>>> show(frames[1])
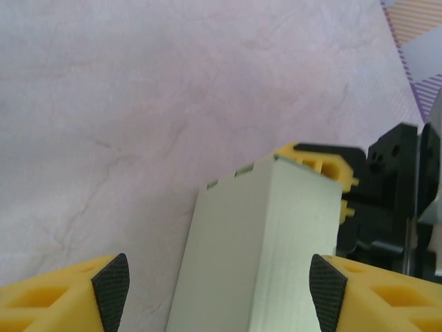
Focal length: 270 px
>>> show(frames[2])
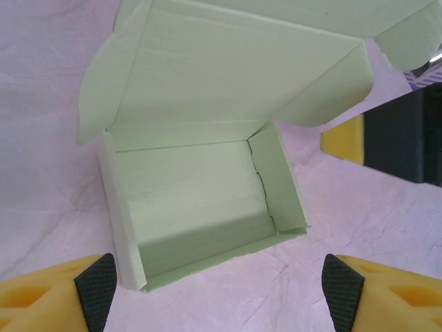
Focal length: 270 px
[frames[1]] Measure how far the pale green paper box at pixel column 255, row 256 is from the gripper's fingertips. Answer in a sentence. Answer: I'd put it at 27 mm.
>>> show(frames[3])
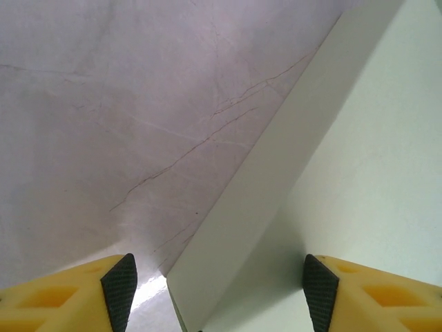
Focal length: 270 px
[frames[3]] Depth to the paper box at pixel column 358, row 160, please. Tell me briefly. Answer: Maybe 101 mm.
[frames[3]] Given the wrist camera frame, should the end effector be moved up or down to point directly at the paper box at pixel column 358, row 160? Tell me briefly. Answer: Up, toward the paper box at pixel column 358, row 160.
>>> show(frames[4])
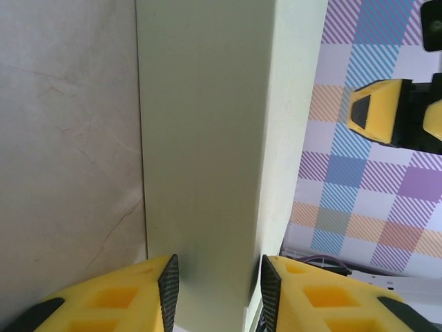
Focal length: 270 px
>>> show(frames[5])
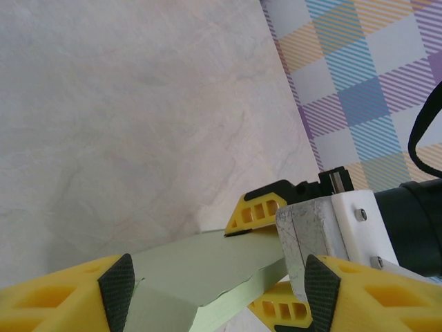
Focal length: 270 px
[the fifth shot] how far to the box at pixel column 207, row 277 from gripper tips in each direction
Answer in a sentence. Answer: Travel 6 mm to the left, 42 mm down and 35 mm forward.
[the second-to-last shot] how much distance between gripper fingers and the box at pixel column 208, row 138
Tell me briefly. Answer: Approximately 47 mm.
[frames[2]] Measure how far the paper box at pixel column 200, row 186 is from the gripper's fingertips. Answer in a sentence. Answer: It's 150 mm.
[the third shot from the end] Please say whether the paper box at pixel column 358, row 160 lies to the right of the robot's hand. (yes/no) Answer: Yes
